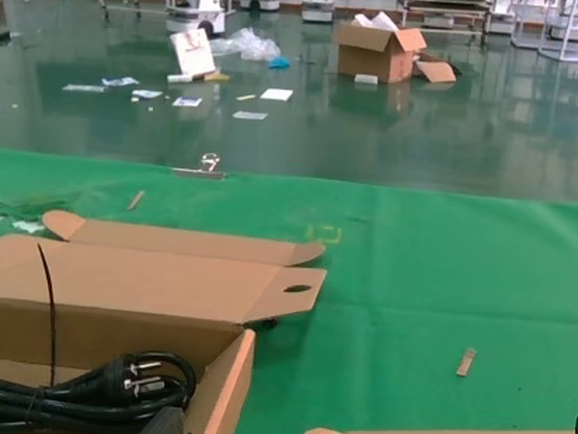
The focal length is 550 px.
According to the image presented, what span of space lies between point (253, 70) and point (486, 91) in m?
1.755

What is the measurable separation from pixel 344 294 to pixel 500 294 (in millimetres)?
153

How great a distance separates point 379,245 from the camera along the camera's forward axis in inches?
23.93

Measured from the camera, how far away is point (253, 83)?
3.938 metres

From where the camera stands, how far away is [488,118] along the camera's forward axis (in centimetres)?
337.1

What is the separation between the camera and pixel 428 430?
0.382 meters

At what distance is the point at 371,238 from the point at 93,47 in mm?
4569

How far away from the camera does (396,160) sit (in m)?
2.844

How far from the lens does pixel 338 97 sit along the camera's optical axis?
12.104 feet

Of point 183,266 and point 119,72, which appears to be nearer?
point 183,266

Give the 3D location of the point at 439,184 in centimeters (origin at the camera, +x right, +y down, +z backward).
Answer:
(71.9, -15.4, -256.0)

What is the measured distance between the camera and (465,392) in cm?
41.3

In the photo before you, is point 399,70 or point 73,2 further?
point 73,2

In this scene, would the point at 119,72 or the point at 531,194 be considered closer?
the point at 531,194

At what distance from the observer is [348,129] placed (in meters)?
3.209

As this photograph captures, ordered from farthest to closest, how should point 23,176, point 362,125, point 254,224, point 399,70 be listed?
1. point 399,70
2. point 362,125
3. point 23,176
4. point 254,224

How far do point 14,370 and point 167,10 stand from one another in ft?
17.609

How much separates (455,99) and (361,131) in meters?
0.959

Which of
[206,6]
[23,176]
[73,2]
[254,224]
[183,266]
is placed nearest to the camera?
[183,266]

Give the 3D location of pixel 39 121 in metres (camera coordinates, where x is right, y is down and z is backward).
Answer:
(-1.383, -0.538, -3.193)

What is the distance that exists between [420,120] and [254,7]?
10.567 ft

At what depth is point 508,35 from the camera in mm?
5205

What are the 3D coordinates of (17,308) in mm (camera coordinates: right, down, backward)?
(-198, 66, -428)
